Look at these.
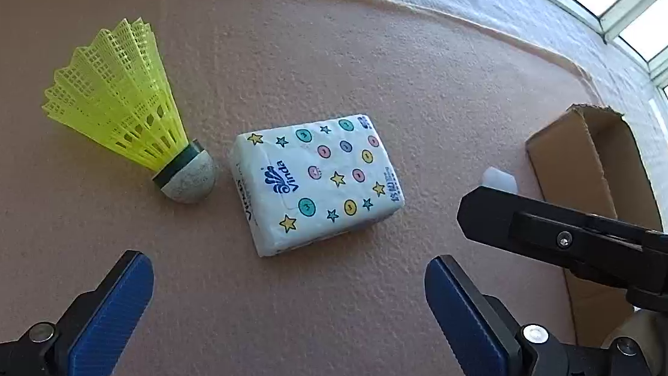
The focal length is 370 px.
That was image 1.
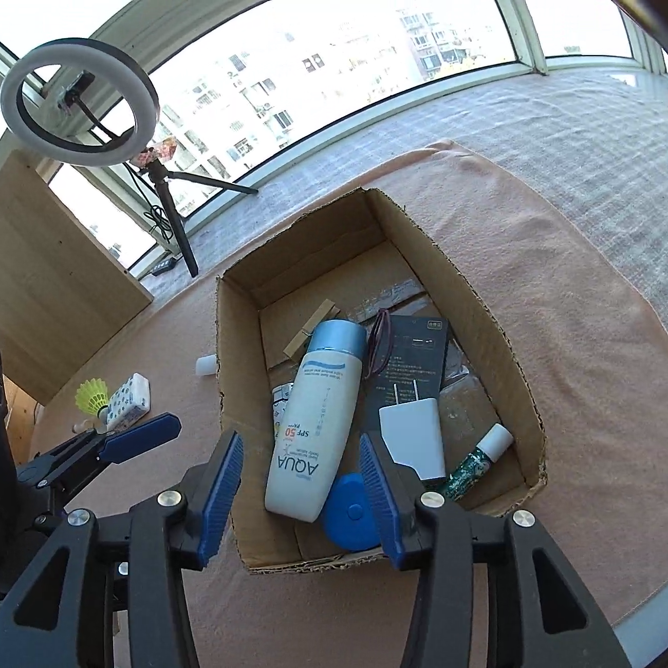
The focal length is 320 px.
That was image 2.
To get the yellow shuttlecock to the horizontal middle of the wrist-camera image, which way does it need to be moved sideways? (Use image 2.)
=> right
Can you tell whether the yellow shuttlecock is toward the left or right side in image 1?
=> left
